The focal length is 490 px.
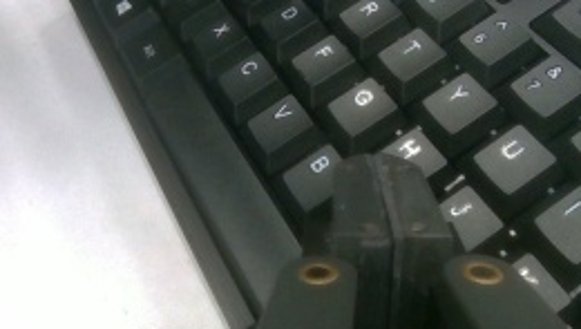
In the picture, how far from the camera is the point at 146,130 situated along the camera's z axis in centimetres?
14.2

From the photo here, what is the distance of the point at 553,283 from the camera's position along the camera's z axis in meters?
0.09

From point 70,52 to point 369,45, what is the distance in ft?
0.38

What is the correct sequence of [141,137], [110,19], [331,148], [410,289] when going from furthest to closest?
[110,19]
[141,137]
[331,148]
[410,289]

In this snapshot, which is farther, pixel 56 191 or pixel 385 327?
pixel 56 191

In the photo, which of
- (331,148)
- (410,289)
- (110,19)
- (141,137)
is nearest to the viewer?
(410,289)

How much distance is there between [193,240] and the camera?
0.405 feet

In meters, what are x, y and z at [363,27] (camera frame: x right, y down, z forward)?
(0.020, -0.037, 0.132)

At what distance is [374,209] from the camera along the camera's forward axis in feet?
0.26

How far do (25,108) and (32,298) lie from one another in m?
0.07

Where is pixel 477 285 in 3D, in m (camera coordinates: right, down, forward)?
(0.025, 0.016, 0.063)

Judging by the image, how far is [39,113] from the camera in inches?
6.85

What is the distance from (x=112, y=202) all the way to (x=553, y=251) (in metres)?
0.12

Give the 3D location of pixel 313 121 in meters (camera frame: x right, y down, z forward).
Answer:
(0.006, -0.011, 0.128)

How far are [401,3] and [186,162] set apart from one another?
0.243 ft

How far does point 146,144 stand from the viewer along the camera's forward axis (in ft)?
0.46

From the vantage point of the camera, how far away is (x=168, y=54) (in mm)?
148

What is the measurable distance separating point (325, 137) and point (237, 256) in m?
0.04

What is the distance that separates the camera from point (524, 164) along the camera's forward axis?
103mm

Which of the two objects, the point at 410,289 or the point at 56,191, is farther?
the point at 56,191

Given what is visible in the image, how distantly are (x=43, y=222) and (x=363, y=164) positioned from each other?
0.11 meters

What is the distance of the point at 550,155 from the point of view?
0.10 metres

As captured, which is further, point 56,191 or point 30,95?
point 30,95
